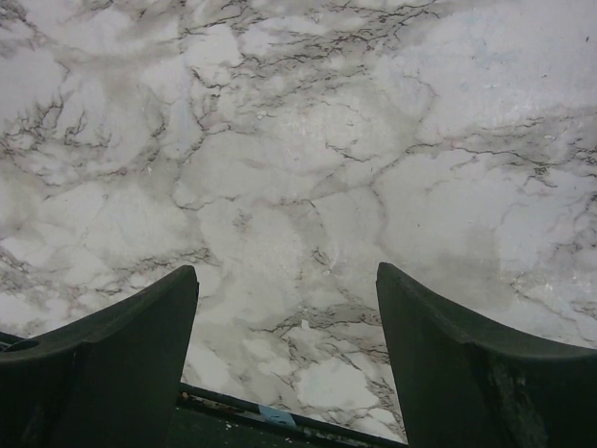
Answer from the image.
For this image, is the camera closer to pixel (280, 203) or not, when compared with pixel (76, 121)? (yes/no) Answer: yes
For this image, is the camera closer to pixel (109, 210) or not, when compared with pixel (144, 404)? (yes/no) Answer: no
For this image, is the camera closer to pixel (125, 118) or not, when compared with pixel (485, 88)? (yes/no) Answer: no
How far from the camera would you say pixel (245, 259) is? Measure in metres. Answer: 0.274
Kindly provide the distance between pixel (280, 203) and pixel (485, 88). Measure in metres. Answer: 0.141
